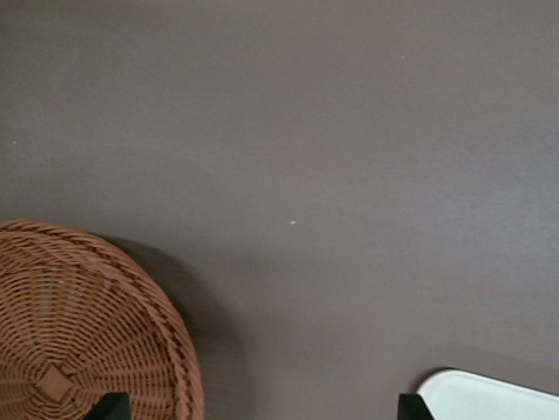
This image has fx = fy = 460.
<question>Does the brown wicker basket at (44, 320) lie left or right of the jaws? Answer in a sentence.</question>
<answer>Relative to the end effector, the brown wicker basket falls on the left.</answer>
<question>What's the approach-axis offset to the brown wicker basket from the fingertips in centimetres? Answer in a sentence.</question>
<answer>The along-axis distance from the fingertips to the brown wicker basket works out to 23.9 centimeters.</answer>
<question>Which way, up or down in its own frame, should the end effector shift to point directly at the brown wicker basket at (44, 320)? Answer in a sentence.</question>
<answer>In the end effector's frame, pointing straight at the brown wicker basket at (44, 320) requires the gripper to move down.</answer>
